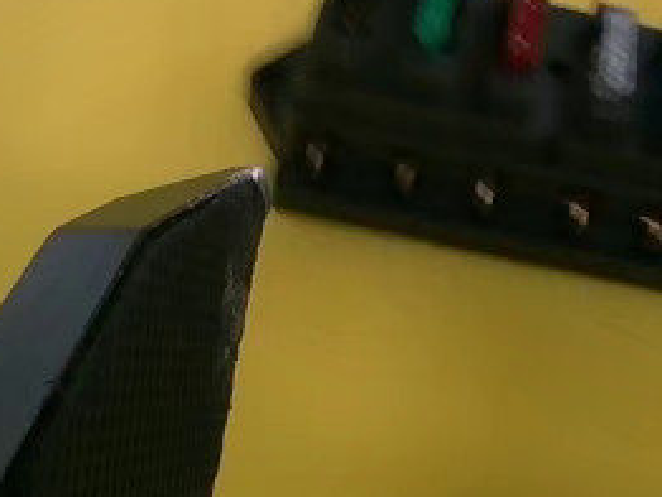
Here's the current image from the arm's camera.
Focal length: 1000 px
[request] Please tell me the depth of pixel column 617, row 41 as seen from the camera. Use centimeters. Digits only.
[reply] 17.7
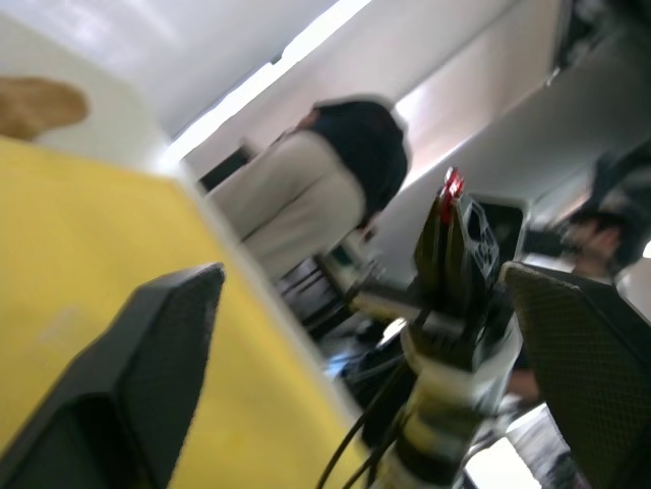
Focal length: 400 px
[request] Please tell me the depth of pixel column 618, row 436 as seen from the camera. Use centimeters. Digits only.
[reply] 6.3
